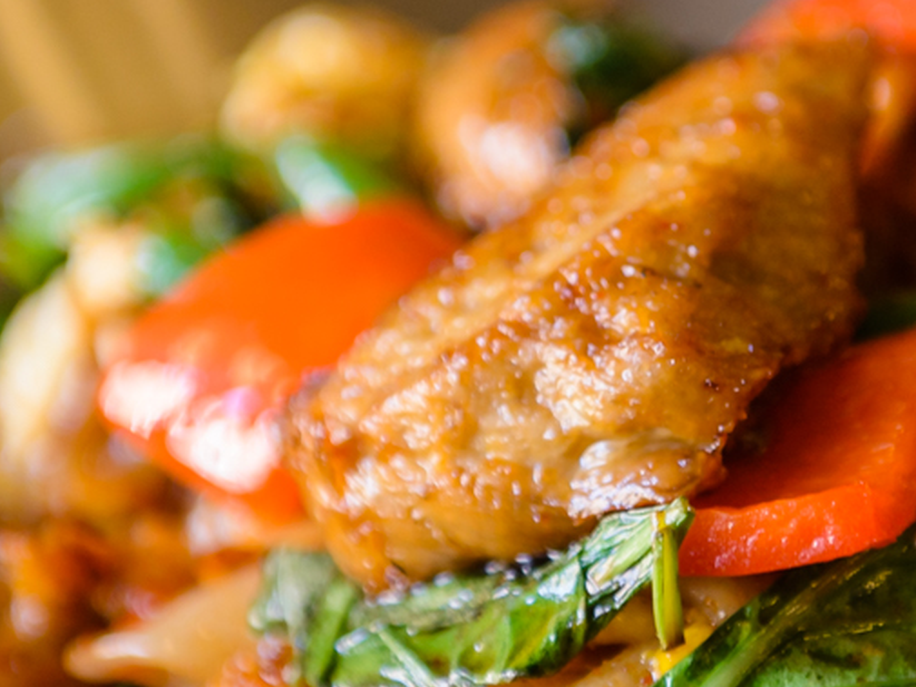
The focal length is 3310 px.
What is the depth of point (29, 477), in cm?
32.9
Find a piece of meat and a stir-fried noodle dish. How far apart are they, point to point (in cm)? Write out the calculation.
Piece of meat: pixel (599, 327), depth ≈ 25.7 cm
Stir-fried noodle dish: pixel (795, 486), depth ≈ 25.9 cm
Offset across the image ≈ 2.0 cm
Depth offset = 25.9 − 25.7 = 0.2 cm
Distance = √(offset across the image² + depth offset²) = √(2.0² + 0.2²) = 2.0 cm
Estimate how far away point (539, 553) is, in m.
0.267
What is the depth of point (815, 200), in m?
0.271
